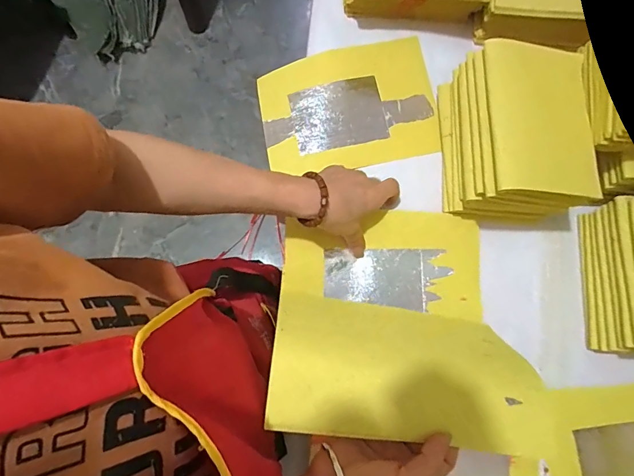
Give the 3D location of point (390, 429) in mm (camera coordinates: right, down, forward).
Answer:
(56, 147, 307)

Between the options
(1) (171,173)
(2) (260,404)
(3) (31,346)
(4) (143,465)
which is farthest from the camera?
(1) (171,173)

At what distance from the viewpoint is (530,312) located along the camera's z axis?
45.5cm

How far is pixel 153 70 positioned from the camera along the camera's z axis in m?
1.54

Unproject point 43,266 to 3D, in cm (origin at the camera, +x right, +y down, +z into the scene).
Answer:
(-13.1, 1.4, 19.2)

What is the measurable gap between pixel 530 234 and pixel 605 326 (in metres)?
0.12

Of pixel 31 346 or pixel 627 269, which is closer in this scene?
pixel 31 346

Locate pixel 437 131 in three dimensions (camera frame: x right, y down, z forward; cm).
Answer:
(15.1, -13.4, 50.2)

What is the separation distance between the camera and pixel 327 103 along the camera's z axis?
0.50 metres

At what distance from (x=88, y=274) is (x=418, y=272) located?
0.35m

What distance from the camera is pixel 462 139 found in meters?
0.45

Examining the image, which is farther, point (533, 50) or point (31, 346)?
point (533, 50)

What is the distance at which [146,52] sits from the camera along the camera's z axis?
153.1 centimetres

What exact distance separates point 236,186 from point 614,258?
0.41 m

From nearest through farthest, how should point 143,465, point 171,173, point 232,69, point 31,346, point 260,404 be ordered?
point 31,346
point 143,465
point 260,404
point 171,173
point 232,69

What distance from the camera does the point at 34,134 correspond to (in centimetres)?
21.9

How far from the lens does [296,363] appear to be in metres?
0.32

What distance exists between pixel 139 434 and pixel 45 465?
4.1cm

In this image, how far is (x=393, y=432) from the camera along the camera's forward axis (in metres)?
0.31

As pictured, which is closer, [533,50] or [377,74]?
[533,50]

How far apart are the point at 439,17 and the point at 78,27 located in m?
1.51

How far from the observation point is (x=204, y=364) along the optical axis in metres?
0.25

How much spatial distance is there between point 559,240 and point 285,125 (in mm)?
364
